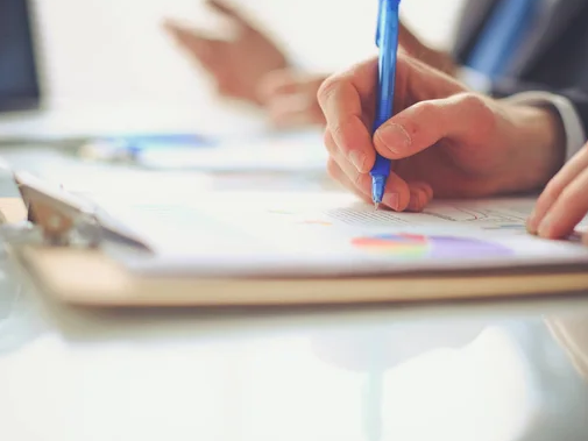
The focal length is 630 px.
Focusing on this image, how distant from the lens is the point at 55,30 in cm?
167

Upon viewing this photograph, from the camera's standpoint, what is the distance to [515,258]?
0.32 meters

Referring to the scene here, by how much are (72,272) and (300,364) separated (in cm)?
12

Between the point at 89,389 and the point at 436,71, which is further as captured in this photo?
the point at 436,71

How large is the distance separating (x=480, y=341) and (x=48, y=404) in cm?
18

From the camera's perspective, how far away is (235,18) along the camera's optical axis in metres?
1.23

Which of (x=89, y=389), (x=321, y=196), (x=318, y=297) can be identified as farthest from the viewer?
(x=321, y=196)

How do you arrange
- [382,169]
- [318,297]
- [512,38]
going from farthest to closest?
[512,38], [382,169], [318,297]

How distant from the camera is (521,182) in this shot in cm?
57

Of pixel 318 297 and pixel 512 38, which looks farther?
pixel 512 38

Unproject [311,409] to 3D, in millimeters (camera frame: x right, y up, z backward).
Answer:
(6, -67, -225)

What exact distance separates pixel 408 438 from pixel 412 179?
332 millimetres

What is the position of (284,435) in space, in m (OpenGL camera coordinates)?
(0.00, -0.07, -0.21)

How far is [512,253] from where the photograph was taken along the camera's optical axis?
324mm

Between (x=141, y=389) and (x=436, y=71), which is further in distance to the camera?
(x=436, y=71)

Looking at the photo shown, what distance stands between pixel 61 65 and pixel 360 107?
4.90 feet

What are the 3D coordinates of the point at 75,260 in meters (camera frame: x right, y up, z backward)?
(-0.11, -0.02, -0.31)

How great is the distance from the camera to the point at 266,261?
0.28m

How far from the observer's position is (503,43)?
1.19 meters

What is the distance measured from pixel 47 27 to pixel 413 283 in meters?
1.61

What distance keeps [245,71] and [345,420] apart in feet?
3.66

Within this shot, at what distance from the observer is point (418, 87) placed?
504 millimetres

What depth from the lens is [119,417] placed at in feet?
0.69
